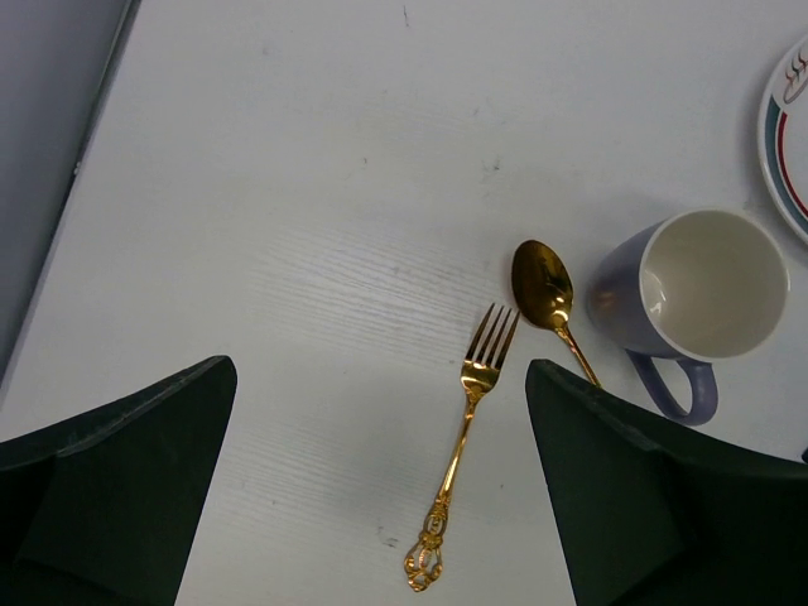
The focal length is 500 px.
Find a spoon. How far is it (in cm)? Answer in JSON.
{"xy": [539, 278], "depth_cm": 32.7}
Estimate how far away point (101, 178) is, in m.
0.355
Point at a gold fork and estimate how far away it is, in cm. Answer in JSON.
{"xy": [481, 369], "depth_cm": 34.5}
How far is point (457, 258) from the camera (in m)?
0.354
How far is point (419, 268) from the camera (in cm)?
35.3
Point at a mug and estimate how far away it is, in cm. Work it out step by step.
Position in the image: (691, 293)
Endpoints: (630, 358), (777, 246)
Size in the image = sqrt((777 - 630)^2 + (358 - 246)^2) = 185 px
Actual size: about 10.9 cm
Distance = focal length * actual size / size in the image = 500 * 10.9 / 185 = 29.5 cm
